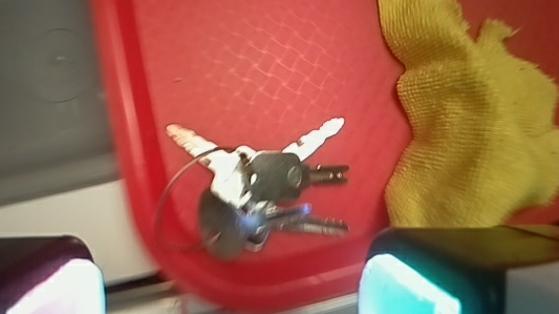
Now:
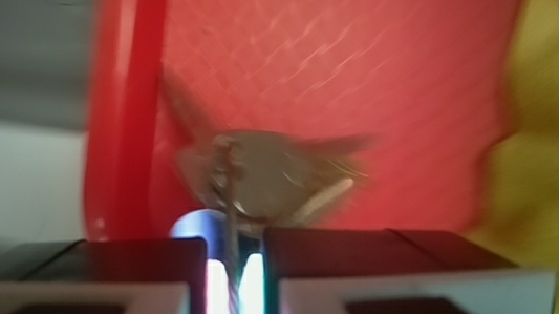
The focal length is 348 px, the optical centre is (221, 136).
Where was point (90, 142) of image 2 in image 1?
[127, 184]
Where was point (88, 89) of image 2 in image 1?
[112, 149]
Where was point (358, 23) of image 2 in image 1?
[274, 39]
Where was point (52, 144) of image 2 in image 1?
[99, 196]
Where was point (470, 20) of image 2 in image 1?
[349, 7]
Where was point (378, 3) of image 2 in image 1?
[282, 22]
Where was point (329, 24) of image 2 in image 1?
[256, 47]
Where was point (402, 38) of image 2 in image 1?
[307, 37]
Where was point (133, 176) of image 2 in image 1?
[164, 196]
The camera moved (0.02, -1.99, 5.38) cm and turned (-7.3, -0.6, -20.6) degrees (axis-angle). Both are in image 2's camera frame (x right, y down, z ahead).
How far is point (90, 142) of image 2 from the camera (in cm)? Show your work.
Match in image 1: (127, 184)
Lens distortion: small
Corrected for the turn = (127, 184) rotated by (7.3, 0.6, 20.6) degrees = (128, 105)
Parallax in x = 128 − 90 = 38 px
Pixels from centre = 128 − 221 = -93 px
Depth = (focal length × move right − pixels from centre × move ahead) ÷ parallax = (348 × 0.02 − (-93) × 5.38) ÷ 38 = (6.96 − (-500.34)) ÷ 38 = 507.3 ÷ 38 = 13.3 cm
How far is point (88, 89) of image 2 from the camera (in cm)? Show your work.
Match in image 1: (112, 149)
Lens distortion: small
Corrected for the turn = (112, 149) rotated by (7.3, 0.6, 20.6) degrees = (125, 67)
Parallax in x = 125 − 88 = 37 px
Pixels from centre = 125 − 221 = -96 px
Depth = (focal length × move right − pixels from centre × move ahead) ÷ parallax = (348 × 0.02 − (-96) × 5.38) ÷ 37 = (6.96 − (-516.48)) ÷ 37 = 523.44 ÷ 37 = 14.1 cm
